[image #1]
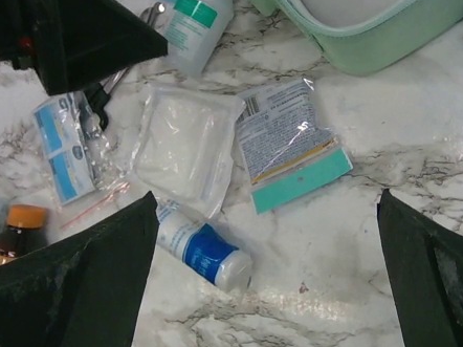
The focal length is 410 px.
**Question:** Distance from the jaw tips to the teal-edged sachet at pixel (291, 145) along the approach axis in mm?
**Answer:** 120

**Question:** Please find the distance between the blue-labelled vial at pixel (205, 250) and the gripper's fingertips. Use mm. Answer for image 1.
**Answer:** 176

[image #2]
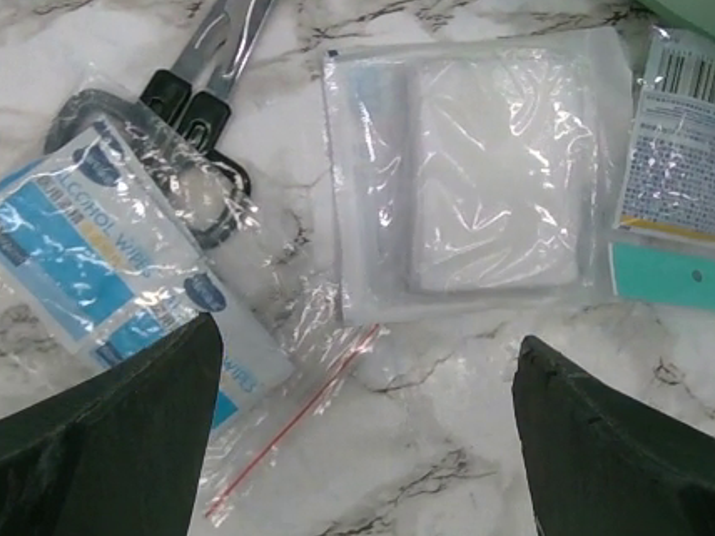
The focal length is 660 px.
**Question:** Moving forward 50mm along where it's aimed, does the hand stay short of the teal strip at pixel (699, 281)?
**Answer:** Yes.

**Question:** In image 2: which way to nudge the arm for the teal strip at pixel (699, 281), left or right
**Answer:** right

